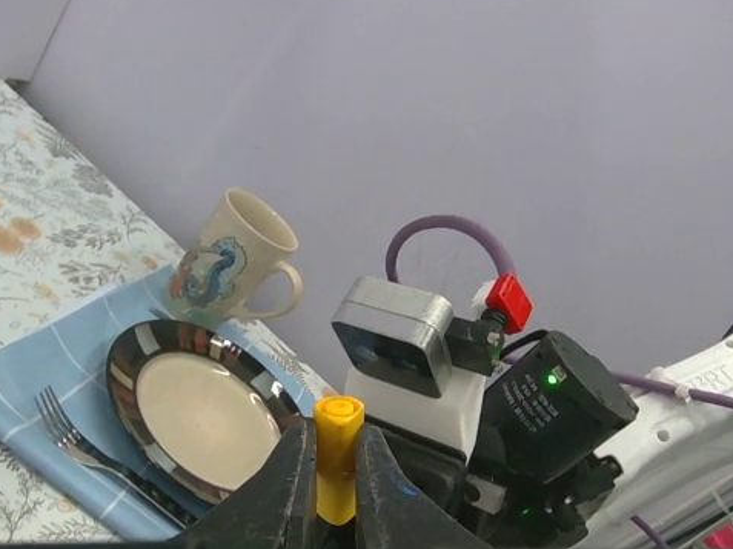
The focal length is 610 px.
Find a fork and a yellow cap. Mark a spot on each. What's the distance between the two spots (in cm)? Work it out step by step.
Fork: pixel (71, 442), depth ≈ 43.8 cm
Yellow cap: pixel (338, 415), depth ≈ 13.9 cm
Gap in the image plane ≈ 20.2 cm
Depth gap = 43.8 − 13.9 = 29.9 cm
Total distance = √(gap in the image plane² + depth gap²) = √(20.2² + 29.9²) = 36.1 cm
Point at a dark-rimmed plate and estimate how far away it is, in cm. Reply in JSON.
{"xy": [202, 405], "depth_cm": 56.3}
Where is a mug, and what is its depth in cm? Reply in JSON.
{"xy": [246, 242], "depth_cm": 59.9}
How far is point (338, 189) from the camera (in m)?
0.76
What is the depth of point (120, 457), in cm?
46.0
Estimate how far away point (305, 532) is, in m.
0.10
